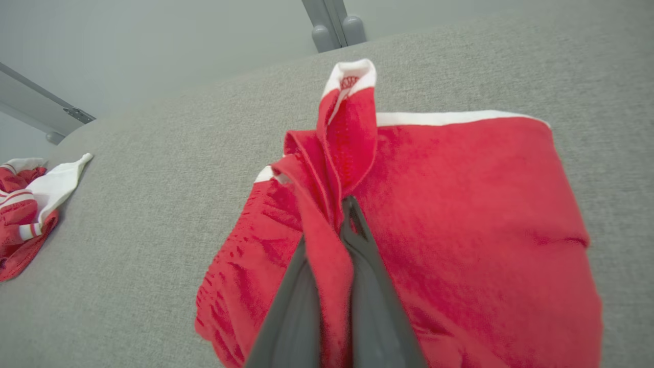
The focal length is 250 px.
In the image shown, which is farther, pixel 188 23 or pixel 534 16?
pixel 188 23

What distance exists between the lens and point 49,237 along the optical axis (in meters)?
0.289

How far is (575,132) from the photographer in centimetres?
14.5

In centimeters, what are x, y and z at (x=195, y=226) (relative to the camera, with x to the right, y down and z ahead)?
(-10.7, 3.5, 20.8)

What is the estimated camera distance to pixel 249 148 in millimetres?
227

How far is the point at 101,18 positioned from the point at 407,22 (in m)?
0.678

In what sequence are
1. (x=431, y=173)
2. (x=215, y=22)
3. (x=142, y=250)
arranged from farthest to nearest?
(x=215, y=22) > (x=142, y=250) > (x=431, y=173)

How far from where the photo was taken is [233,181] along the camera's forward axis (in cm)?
21.5

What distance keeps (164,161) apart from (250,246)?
19.8cm

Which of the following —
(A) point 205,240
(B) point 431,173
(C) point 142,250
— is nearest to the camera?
(B) point 431,173

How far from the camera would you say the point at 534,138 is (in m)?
0.139

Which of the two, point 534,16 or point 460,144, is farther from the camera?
point 534,16

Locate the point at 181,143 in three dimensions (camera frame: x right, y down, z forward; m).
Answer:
(-0.155, -0.043, 0.270)

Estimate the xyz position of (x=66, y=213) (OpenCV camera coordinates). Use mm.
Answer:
(-316, 36, 295)

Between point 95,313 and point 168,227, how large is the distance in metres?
0.097

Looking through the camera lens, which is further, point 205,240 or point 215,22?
point 215,22

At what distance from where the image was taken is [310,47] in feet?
1.848

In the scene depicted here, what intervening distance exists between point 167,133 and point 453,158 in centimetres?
29.8

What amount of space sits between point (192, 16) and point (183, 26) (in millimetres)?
41

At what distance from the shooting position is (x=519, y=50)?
7.33 inches

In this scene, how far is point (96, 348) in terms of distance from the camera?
7.66 inches

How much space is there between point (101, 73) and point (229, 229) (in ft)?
2.805

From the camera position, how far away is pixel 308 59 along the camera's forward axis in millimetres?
274
